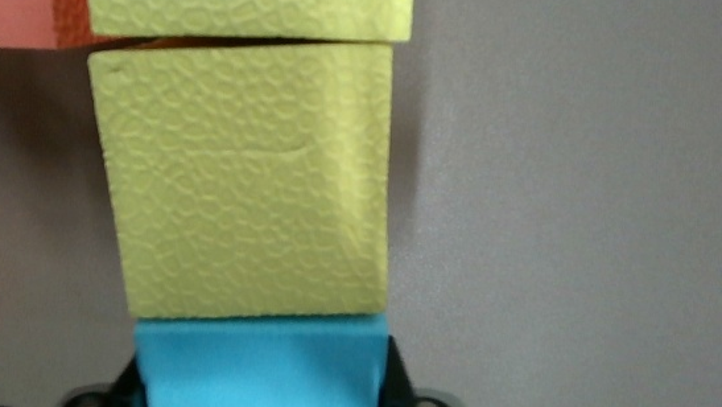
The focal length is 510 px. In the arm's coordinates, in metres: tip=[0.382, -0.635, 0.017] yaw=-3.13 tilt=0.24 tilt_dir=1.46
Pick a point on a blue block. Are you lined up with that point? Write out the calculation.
Blue block: pixel (262, 401)
Where the gripper would land: (271, 374)
Gap right in the image ≈ 0.001 m
Gap up in the image ≈ 0.020 m (measured parallel to the ground, though from here the point appears below the landing spot)
Image right, in the arm's axes = (cos(yaw), sin(yaw)) = (cos(-3.13), sin(-3.13)) = (-1.000, -0.012)
Image up, in the arm's axes = (-sin(yaw), cos(yaw)) = (0.012, -1.000)
Move = gap right × image right + gap up × image up = 0.001 × (-1.000, -0.012) + 0.020 × (0.012, -1.000) = (-0.001, -0.020) m
Goal = tip + move = (0.382, -0.635) + (-0.001, -0.020) = (0.381, -0.655) m
Length of the move = √((-0.001)² + (-0.020)²) = 0.02002 m
Lined up (within 0.02 m)? 0.02002 ≥ 0.02, so no
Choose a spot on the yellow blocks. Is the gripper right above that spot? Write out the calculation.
Yellow blocks: pixel (240, 177)
Where the gripper would land: (271, 374)
Gap right in the image ≈ 0.000 m
Gap up in the image ≈ 0.078 m
Image right, in the arm's axes = (cos(yaw), sin(yaw)) = (cos(-3.13), sin(-3.13)) = (-1.000, -0.012)
Image up, in the arm's axes = (-sin(yaw), cos(yaw)) = (0.012, -1.000)
Move = gap right × image right + gap up × image up = 0.000 × (-1.000, -0.012) + 0.078 × (0.012, -1.000) = (0.001, -0.078) m
Goal = tip + move = (0.382, -0.635) + (0.001, -0.078) = (0.383, -0.713) m
Length of the move = √(0.001² + (-0.078)²) = 0.078 m
Lined up (within 0.02 m)? 0.078 ≥ 0.02, so no
